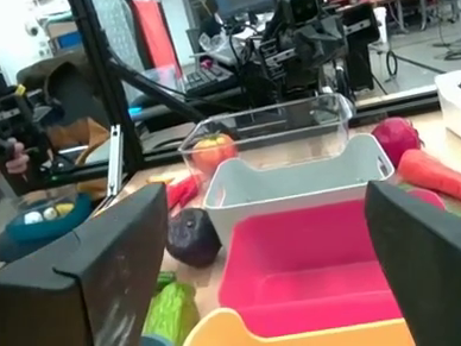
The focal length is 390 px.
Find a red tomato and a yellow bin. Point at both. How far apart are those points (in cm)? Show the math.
Red tomato: at (215, 149), depth ≈ 51.2 cm
Yellow bin: at (228, 327), depth ≈ 23.0 cm
Gap in the image plane ≈ 9.8 cm
Depth gap = 51.2 - 23.0 = 28.2 cm
Total distance = √(gap in the image plane² + depth gap²) = √(9.8² + 28.2²) = 29.9 cm
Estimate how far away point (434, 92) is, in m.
0.697
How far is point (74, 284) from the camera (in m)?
0.057
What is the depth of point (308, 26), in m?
0.547
